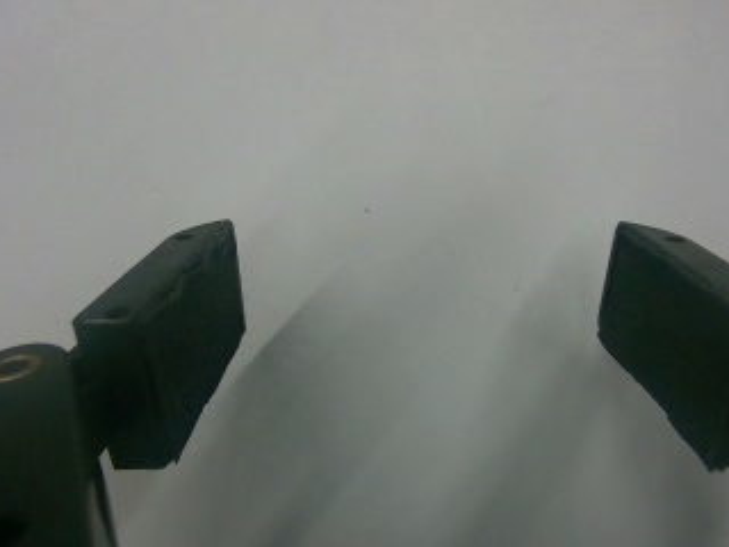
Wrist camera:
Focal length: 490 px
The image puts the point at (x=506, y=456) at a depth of 9.5 centimeters.
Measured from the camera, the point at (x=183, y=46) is 15.4 centimeters away.
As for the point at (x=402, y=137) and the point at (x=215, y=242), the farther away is the point at (x=402, y=137).
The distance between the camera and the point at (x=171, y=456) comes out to 7.4 centimeters.
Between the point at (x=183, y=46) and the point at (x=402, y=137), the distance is 7.7 centimeters.
